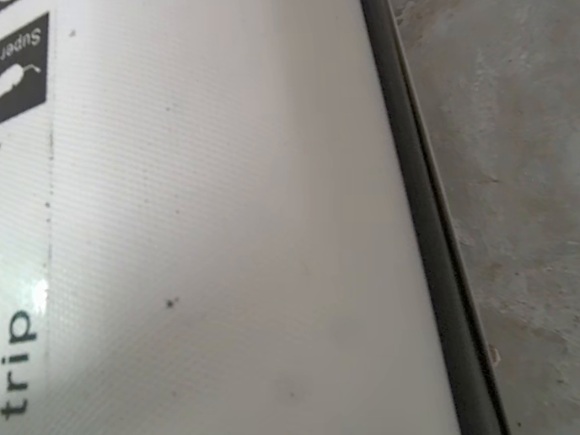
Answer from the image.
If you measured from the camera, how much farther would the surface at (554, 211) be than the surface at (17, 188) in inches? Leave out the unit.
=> 6.9
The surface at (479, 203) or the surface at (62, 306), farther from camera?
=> surface at (479, 203)
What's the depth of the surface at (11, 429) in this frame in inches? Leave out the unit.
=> 3.5
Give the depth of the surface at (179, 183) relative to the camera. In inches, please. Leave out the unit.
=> 3.7
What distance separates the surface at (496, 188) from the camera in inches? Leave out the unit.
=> 11.4
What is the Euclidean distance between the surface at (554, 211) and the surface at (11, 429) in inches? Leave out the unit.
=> 9.7
